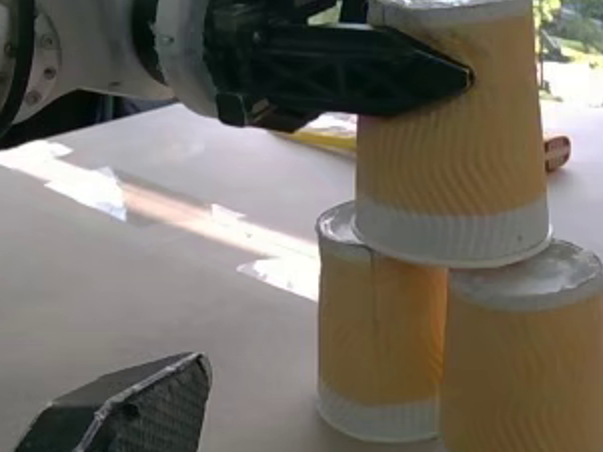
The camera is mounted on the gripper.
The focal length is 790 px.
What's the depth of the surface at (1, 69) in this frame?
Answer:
13.2 in.
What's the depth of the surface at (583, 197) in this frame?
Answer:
21.6 in.
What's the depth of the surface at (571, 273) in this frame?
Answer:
10.3 in.
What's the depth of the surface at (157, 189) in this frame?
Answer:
25.8 in.
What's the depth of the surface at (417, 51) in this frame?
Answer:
9.9 in.
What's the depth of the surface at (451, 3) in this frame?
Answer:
9.9 in.
